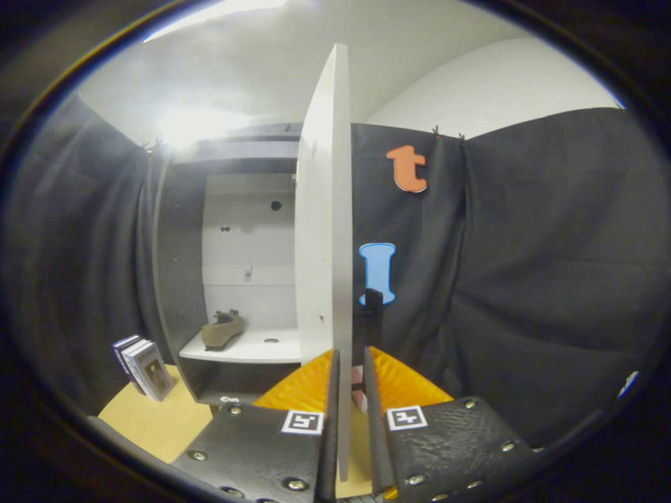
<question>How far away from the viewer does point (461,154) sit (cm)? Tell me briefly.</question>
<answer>The depth of point (461,154) is 97.5 cm.</answer>
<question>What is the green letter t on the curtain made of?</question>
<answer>The letter t isn't green; it's orange-red, and its material isn't clear.</answer>
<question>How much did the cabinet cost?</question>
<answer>Can't tell from the photo.</answer>
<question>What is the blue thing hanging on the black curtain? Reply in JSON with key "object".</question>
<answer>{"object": "letter I"}</answer>
